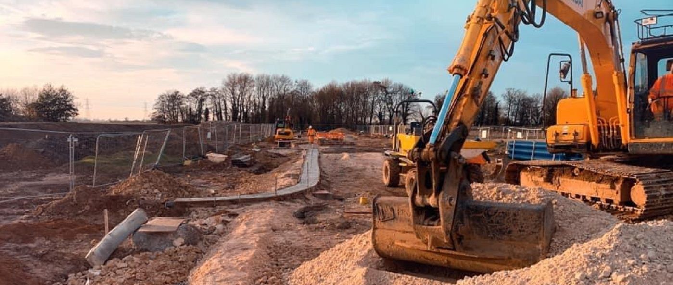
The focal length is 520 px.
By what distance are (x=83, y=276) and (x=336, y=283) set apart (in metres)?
3.36

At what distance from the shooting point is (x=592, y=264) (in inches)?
155

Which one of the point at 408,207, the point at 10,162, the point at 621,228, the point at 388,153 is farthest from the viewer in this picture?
the point at 10,162

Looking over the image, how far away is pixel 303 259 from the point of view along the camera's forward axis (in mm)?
6676

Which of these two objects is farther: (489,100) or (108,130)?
(489,100)

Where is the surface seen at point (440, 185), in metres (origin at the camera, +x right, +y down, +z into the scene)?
(0.94, 0.38, 4.68)

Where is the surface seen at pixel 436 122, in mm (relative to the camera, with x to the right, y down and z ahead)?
(1012, -200, 5301)

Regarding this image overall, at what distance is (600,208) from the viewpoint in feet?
27.4

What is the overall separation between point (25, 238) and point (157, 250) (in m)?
2.39

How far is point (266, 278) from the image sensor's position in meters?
5.80

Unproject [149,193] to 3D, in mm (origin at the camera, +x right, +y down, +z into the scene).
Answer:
(-3968, 1081, 11062)

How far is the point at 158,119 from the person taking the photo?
7688cm

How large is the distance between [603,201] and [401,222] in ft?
15.2

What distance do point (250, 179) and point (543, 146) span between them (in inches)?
452

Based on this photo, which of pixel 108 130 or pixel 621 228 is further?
pixel 108 130

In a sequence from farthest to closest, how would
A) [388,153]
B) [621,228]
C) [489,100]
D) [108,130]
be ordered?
[489,100]
[108,130]
[388,153]
[621,228]

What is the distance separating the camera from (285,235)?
8.14 metres

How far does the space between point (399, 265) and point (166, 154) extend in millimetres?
18008

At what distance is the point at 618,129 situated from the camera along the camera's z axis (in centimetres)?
875

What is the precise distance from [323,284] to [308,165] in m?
13.1

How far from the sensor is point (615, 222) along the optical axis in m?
5.42

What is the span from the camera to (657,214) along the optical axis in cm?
773

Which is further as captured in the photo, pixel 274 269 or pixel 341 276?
pixel 274 269
